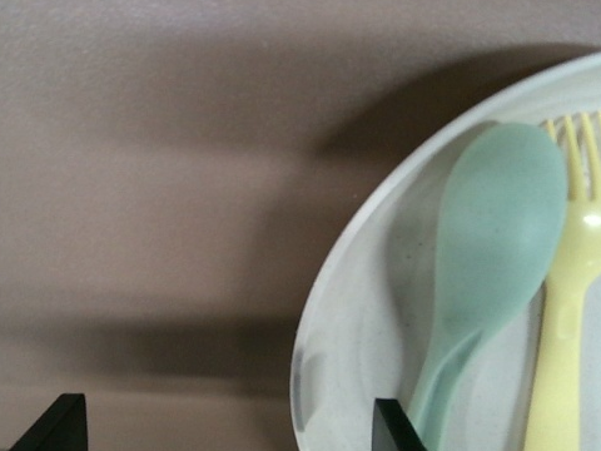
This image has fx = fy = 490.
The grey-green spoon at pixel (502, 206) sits 11.1 cm from the gripper's fingertips.
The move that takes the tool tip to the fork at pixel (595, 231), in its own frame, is 11.4 cm to the right, 6.7 cm up and 1.0 cm back.
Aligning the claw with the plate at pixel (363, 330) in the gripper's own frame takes 4.7 cm to the right and 3.0 cm up.
